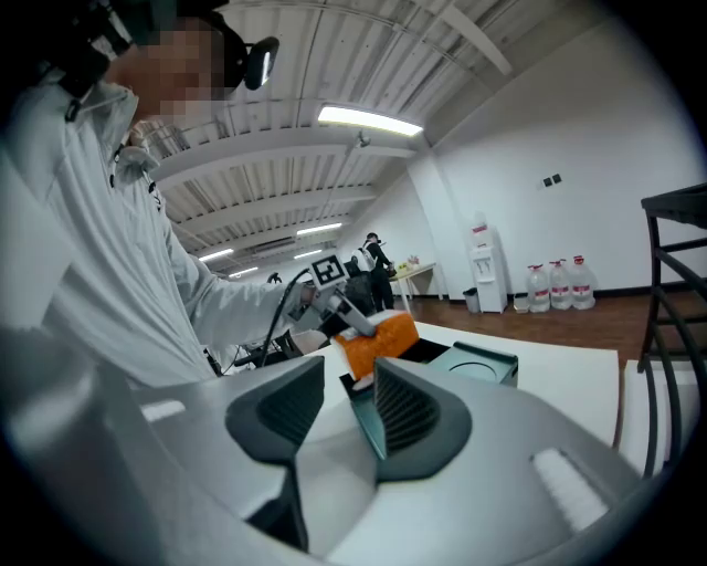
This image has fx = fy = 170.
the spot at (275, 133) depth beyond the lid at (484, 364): 112.0 cm.
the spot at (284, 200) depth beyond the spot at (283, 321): 235.0 cm.
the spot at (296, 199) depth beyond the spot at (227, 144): 154.3 cm.
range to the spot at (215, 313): 22.2 cm.
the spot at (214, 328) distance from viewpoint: 22.2 cm.
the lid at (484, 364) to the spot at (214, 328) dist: 43.3 cm.
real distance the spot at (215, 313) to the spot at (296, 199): 297.7 cm.
